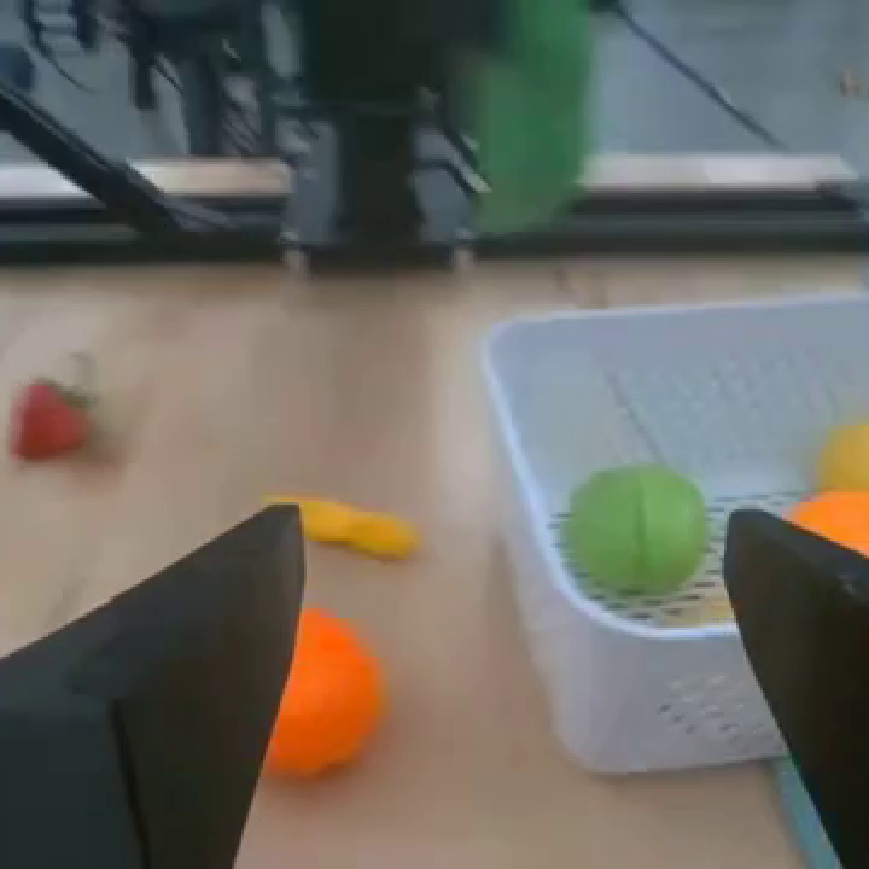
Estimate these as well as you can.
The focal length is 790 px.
<question>Swinging the camera right or left would put the red strawberry at 51,426 farther from the centre of view. Which is it?</question>
<answer>right</answer>
<question>When adding a border on one side to centre the red strawberry at 51,426, which side is left without a border, left or right?</question>
<answer>right</answer>
